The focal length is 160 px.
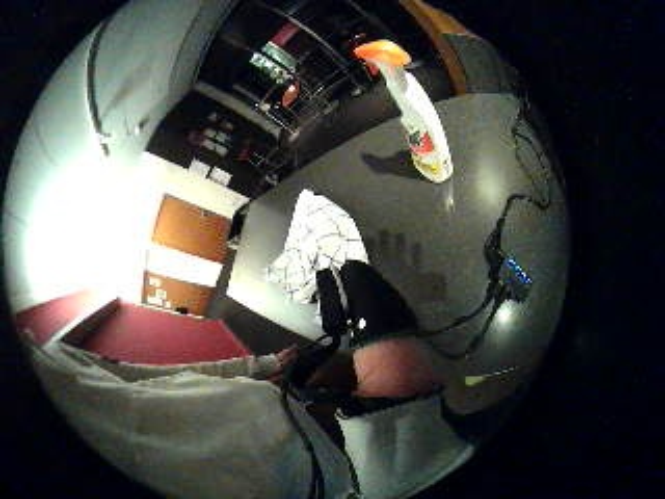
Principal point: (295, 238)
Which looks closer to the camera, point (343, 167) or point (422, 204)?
point (422, 204)

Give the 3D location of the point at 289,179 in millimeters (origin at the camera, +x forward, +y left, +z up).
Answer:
(753, 25, 286)

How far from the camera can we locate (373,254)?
0.343 metres

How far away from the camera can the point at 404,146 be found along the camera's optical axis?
0.343 meters

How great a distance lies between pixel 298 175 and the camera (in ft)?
2.316

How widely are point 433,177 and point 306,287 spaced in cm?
39.3

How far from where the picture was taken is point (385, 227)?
0.338 meters

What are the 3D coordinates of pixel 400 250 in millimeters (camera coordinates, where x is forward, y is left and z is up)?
(298, -218, -25)

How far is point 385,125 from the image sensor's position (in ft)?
1.328

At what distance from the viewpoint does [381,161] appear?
0.392 meters

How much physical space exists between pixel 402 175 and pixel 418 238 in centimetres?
16.7

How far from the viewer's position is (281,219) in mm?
689

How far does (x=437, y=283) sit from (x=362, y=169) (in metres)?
0.364

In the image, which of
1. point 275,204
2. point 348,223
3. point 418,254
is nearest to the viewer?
point 418,254

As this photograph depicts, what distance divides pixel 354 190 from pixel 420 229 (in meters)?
0.222

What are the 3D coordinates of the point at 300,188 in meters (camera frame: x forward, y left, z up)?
(0.658, -0.022, 0.212)

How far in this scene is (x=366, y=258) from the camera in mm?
331

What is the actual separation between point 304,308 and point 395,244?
0.294 m

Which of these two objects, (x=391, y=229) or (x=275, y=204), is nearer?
(x=391, y=229)

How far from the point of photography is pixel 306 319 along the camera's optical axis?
16.44 inches

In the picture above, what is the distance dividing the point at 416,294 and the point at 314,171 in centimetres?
54.6

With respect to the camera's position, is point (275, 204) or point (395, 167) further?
point (275, 204)

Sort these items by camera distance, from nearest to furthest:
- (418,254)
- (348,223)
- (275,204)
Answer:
1. (418,254)
2. (348,223)
3. (275,204)
